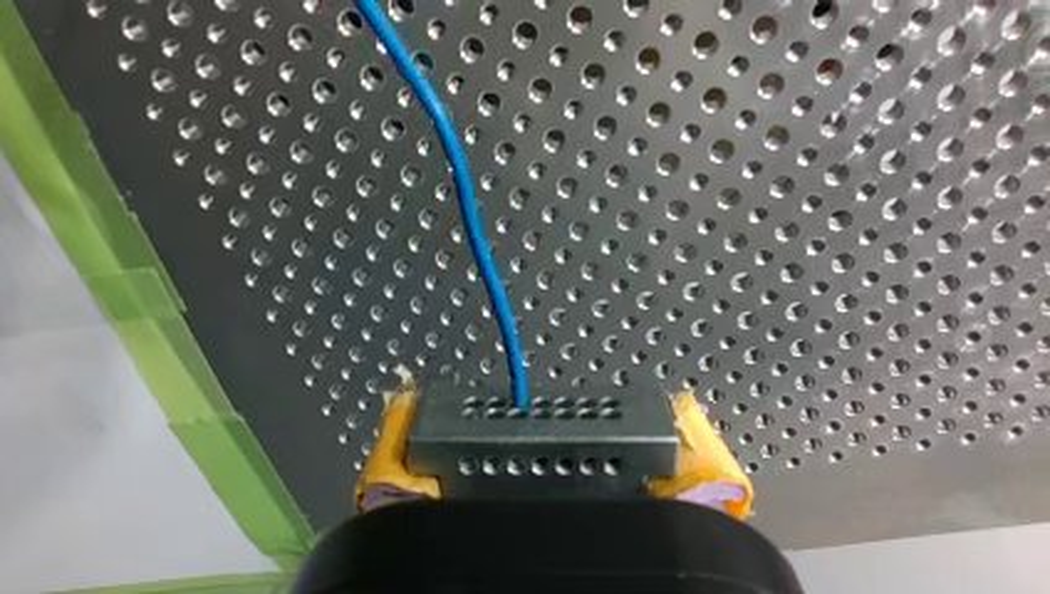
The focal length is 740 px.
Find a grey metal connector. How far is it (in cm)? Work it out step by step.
Pixel: (546, 459)
Edge pixels: (409, 440), (677, 440)
Apparent span = 677 - 409 = 268 px
Real span ≈ 4.0 cm
Depth = focal length × real span / apparent span = 740 × 4.0 / 268 = 11.0 cm
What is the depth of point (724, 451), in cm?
11.9
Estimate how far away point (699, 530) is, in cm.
8.1
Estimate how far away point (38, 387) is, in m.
0.397
